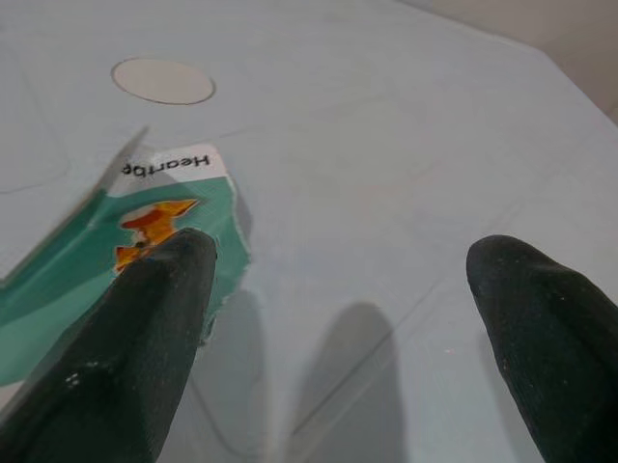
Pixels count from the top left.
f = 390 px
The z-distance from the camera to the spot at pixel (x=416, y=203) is 20.7 centimetres.
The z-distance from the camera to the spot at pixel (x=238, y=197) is 16.8 centimetres.
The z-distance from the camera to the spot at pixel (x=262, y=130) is 21.3 centimetres.
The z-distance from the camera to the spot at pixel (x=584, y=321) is 6.4 centimetres.
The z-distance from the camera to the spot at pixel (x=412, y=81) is 34.7 centimetres.
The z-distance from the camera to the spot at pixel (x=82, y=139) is 16.6 centimetres.
